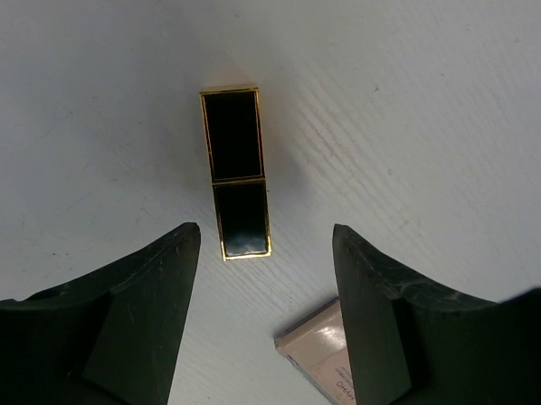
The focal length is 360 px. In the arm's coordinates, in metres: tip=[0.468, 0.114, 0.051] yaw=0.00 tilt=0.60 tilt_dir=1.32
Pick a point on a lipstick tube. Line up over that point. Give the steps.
Lipstick tube: pixel (235, 172)
Going straight down, the gripper lands at: (261, 222)
Error right in the picture ≈ -0.011 m
Error up in the picture ≈ 0.024 m
Picture right, in the arm's axes = (cos(yaw), sin(yaw)) = (cos(0.00), sin(0.00)) = (1.000, 0.000)
Picture up, in the arm's axes = (-sin(yaw), cos(yaw)) = (0.000, 1.000)
Move = error right · picture right + error up · picture up = -0.011 · (1.000, 0.000) + 0.024 · (0.000, 1.000) = (-0.011, 0.024) m
New position = tip + move = (0.468, 0.114) + (-0.011, 0.024) = (0.457, 0.138) m
Distance to move = √((-0.011)² + 0.024²) = 0.026 m
Already lined up (within 0.02 m)? 0.026 ≥ 0.02, so no
